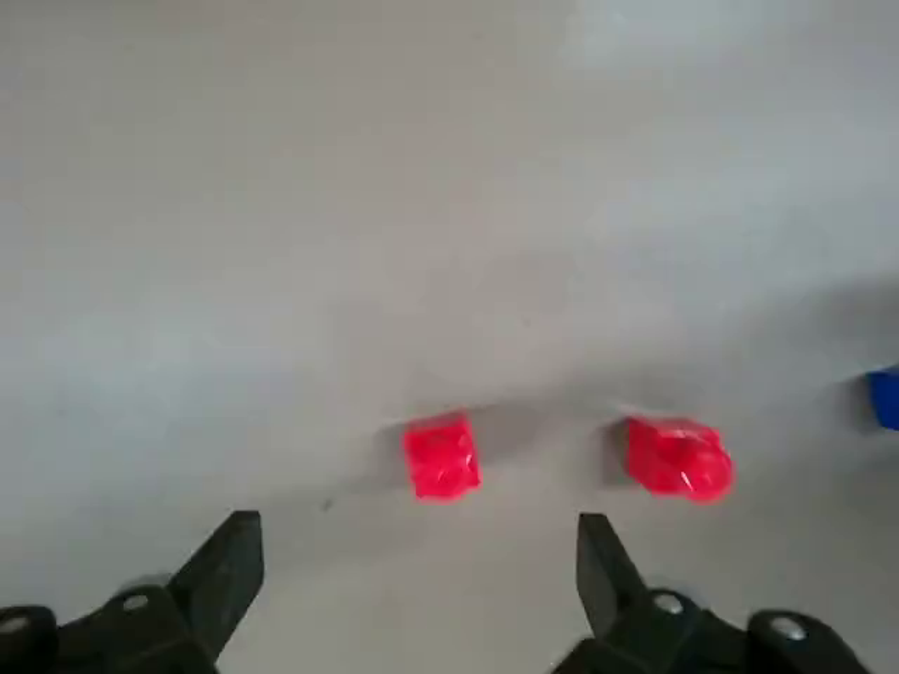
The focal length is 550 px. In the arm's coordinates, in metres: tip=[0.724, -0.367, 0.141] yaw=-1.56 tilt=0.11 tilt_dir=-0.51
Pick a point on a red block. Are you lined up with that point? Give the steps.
Red block: pixel (441, 452)
Spot straight below the gripper: (426, 439)
Error right in the picture ≈ 0.007 m
Error up in the picture ≈ -0.006 m
Picture right, in the arm's axes = (cos(yaw), sin(yaw)) = (cos(-1.56), sin(-1.56)) = (0.011, -1.000)
Picture up, in the arm's axes = (-sin(yaw), cos(yaw)) = (1.000, 0.011)
Move = error right * picture right + error up * picture up = 0.007 * (0.011, -1.000) + (-0.006) * (1.000, 0.011) = (-0.006, -0.007) m
Target = tip + move = (0.724, -0.367) + (-0.006, -0.007) = (0.718, -0.374) m
Distance to move = sqrt((-0.006)^2 + (-0.007)^2) = 0.009 m
Lined up (within 0.02 m)? 0.009 < 0.02, so yes
